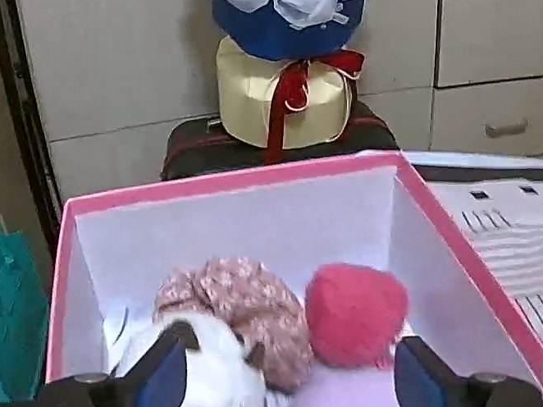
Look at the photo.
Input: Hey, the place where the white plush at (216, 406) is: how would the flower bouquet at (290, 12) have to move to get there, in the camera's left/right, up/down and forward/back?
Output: left by 38mm, down by 311mm, back by 429mm
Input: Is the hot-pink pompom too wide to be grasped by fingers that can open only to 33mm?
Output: yes
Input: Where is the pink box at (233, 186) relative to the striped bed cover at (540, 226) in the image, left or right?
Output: left
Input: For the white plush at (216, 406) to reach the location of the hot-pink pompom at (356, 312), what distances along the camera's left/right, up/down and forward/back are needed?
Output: right by 67mm, up by 33mm, forward by 57mm
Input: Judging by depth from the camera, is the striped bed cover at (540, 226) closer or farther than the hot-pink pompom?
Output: farther
